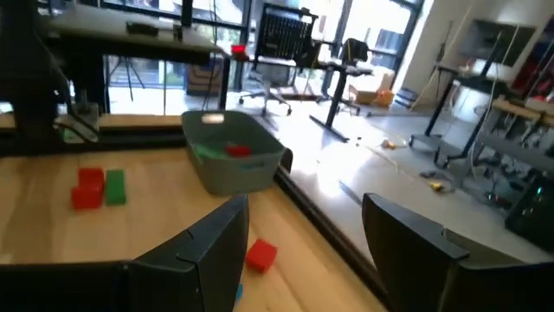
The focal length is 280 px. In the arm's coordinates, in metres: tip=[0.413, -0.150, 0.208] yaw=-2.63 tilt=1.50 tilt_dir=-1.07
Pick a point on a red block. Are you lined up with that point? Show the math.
Red block: pixel (262, 254)
Spot straight below the gripper: below the picture
Offset right in the picture ≈ 0.004 m
Offset up in the picture ≈ 0.172 m
Picture right, in the arm's axes = (cos(yaw), sin(yaw)) = (cos(-2.63), sin(-2.63)) = (-0.872, -0.490)
Picture up, in the arm's axes = (-sin(yaw), cos(yaw)) = (0.490, -0.872)
Move = offset right × picture right + offset up × picture up = 0.004 × (-0.872, -0.490) + 0.172 × (0.490, -0.872) = (0.081, -0.152) m
Target = tip + move = (0.413, -0.150) + (0.081, -0.152) = (0.494, -0.302) m
Length of the move = √(0.081² + (-0.152)²) = 0.172 m
Lined up (within 0.02 m)? 0.172 ≥ 0.02, so no
